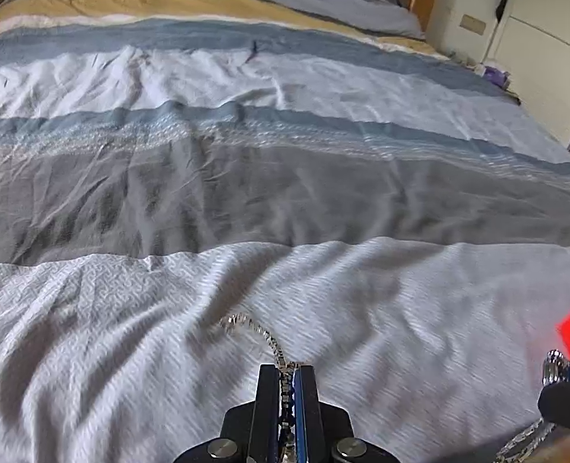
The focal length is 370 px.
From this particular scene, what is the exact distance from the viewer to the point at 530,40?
4.574ft

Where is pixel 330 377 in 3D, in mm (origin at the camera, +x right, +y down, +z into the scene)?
(27, 85, 200)

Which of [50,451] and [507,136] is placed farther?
[507,136]

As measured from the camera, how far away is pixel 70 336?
188 mm

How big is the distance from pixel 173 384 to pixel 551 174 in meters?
0.72

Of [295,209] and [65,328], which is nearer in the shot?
[65,328]

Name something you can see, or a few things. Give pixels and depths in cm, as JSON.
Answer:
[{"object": "bedspread", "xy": [100, 329], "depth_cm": 19.7}]

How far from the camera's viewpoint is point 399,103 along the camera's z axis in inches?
24.07

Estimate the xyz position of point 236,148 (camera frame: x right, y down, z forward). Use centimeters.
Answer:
(-5.0, -8.8, 37.4)

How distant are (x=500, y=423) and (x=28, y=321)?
1.048ft

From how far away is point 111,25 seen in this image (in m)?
0.82

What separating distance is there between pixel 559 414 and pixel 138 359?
21.3 cm

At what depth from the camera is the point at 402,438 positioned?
17.7cm

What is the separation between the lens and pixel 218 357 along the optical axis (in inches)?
7.76

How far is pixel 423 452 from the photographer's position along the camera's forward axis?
0.17 metres

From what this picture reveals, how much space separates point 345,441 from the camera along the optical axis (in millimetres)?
74

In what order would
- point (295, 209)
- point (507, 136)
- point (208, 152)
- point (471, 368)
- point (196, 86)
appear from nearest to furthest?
point (471, 368) < point (295, 209) < point (208, 152) < point (196, 86) < point (507, 136)

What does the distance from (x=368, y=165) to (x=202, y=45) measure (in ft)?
1.74
